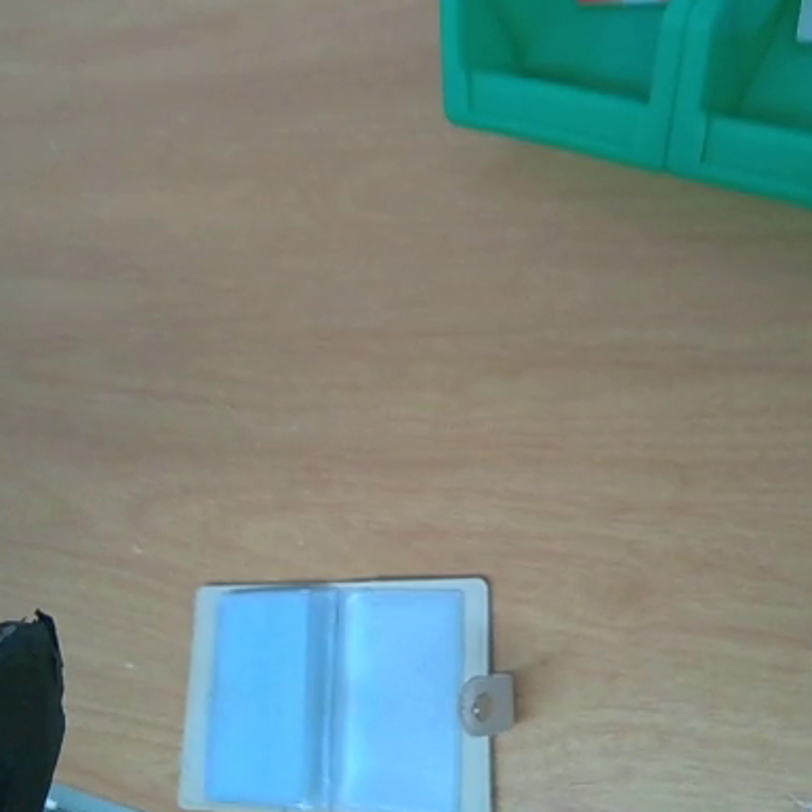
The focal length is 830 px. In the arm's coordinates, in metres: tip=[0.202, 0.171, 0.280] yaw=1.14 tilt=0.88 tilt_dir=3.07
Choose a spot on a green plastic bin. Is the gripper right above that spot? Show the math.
Green plastic bin: at (545, 66)
Going straight down, the gripper lands at: (707, 675)
Offset right in the image ≈ -0.048 m
Offset up in the image ≈ 0.306 m
Image right, in the arm's axes = (cos(yaw), sin(yaw)) = (cos(1.14), sin(1.14)) = (0.418, 0.909)
Image up, in the arm's axes = (-sin(yaw), cos(yaw)) = (-0.909, 0.418)
Move = offset right * image right + offset up * image up = -0.048 * (0.418, 0.909) + 0.306 * (-0.909, 0.418) = (-0.298, 0.084) m
New position = tip + move = (0.202, 0.171) + (-0.298, 0.084) = (-0.096, 0.255) m
Distance to move = sqrt((-0.298)^2 + 0.084^2) = 0.310 m
Lined up (within 0.02 m)? 0.310 >= 0.02, so no
